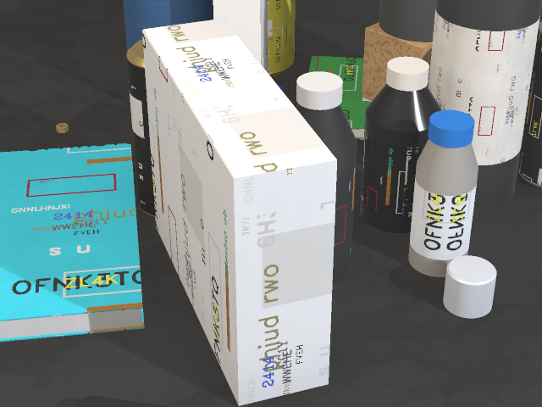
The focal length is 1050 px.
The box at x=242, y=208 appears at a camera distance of 56 centimetres.
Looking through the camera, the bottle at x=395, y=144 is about 76 centimetres away.
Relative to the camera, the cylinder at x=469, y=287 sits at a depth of 70 centimetres.
